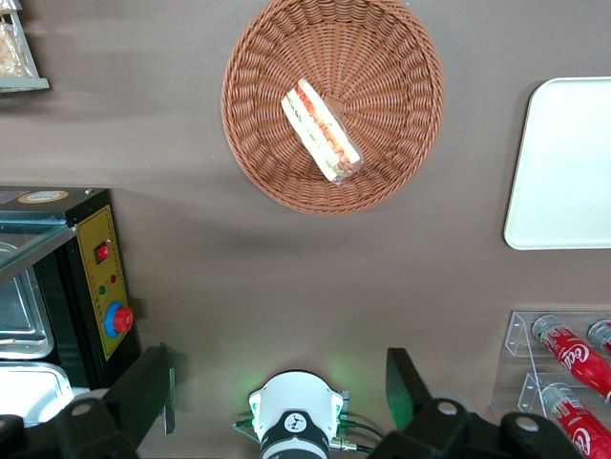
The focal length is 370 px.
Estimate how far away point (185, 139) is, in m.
0.56
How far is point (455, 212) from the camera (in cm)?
60.0
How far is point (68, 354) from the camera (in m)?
0.54
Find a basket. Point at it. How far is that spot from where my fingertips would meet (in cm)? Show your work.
Where the fingertips would meet: at (280, 353), depth ≈ 16.3 cm
Basket: at (366, 53), depth ≈ 49.7 cm
Forward = object depth - fingertip depth = 49.7 - 16.3 = 33.4 cm
Right of the fingertips ≈ 9.0 cm
Down from the fingertips ≈ -29.7 cm
Total distance = sqrt(forward^2 + right^2 + down^2) = sqrt(33.4^2 + 9.0^2 + (-29.7)^2) = 45.6 cm
